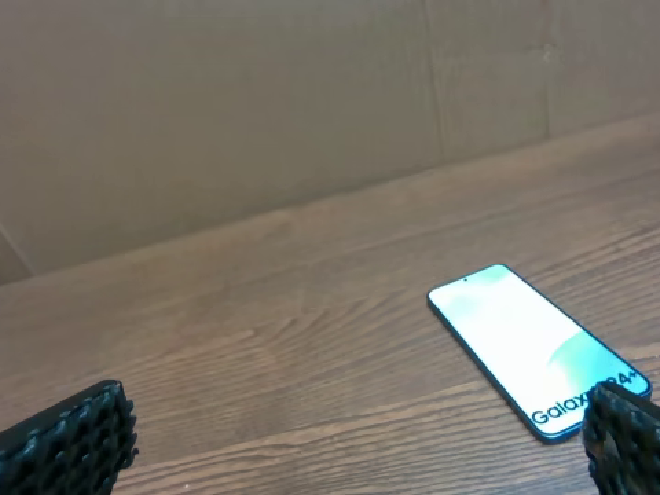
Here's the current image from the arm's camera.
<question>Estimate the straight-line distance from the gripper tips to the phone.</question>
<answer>Approx. 0.237 m</answer>
